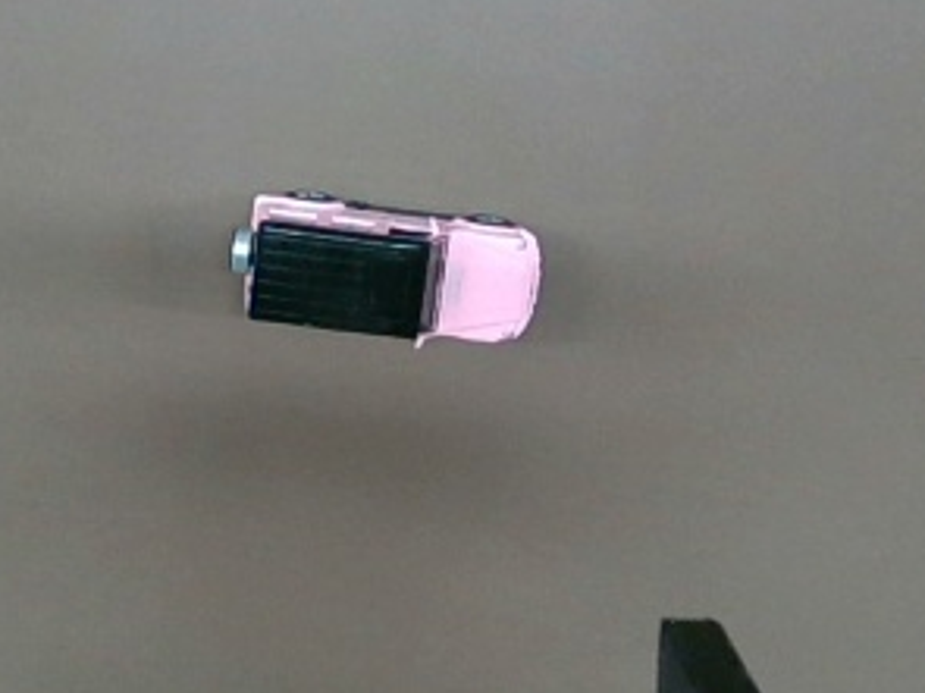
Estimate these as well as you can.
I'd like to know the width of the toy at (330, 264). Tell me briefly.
That'd be about 5.1 cm.
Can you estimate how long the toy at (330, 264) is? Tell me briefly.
Estimated 12.8 cm.
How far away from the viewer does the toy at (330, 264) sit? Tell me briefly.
The toy at (330, 264) sits about 48.9 cm away.
